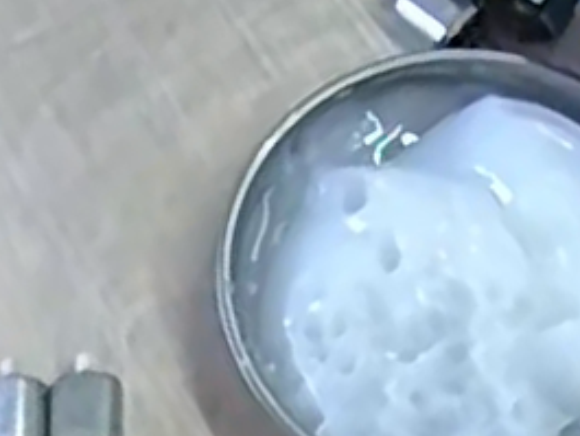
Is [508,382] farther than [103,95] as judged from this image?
No

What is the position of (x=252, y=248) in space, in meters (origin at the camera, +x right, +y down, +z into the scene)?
(-0.010, 0.009, 0.388)

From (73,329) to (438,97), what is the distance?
12.6 centimetres

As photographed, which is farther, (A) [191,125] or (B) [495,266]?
(A) [191,125]

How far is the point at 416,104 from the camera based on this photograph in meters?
0.404

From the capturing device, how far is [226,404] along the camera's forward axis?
1.235ft

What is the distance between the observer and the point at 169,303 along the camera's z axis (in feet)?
1.285

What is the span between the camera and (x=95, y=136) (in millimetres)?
420

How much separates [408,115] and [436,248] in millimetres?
61

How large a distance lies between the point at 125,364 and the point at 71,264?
0.117ft

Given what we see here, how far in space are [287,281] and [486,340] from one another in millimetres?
57

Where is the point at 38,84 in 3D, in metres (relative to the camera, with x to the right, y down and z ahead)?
(-0.078, -0.042, 0.429)

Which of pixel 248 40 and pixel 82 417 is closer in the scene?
pixel 82 417

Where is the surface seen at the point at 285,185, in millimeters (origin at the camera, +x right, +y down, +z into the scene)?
(-1, -10, 395)

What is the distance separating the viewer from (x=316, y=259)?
0.369m

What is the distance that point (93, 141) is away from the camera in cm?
41.9

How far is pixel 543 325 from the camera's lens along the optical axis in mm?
354

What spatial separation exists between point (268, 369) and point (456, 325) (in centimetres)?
5.2

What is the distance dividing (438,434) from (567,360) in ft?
0.128

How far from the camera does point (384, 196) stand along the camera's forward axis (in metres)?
0.369

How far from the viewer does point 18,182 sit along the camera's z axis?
1.355 feet
